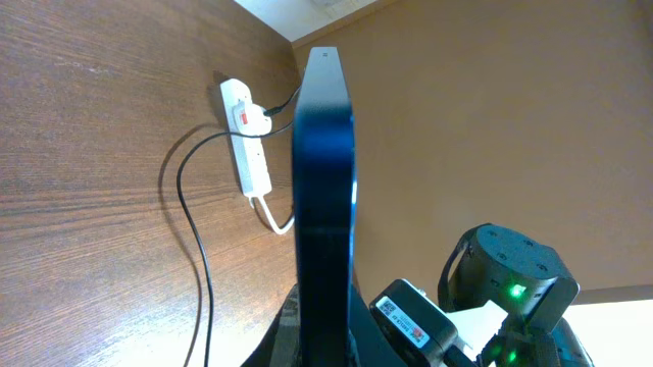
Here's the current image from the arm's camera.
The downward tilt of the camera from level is 21°.
